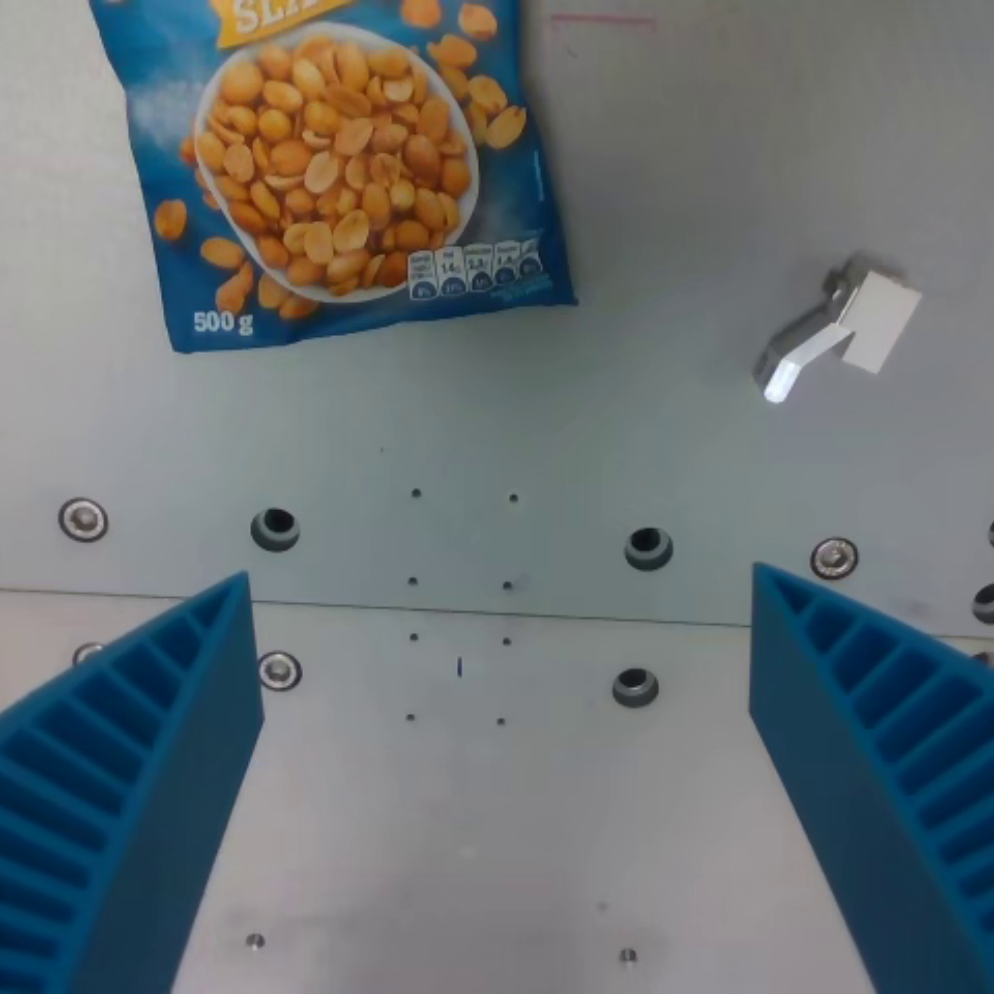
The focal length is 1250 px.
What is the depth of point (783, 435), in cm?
45.9
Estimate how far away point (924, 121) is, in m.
0.412
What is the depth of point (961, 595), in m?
0.488
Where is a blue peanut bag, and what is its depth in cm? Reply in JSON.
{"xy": [344, 174], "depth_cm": 39.7}
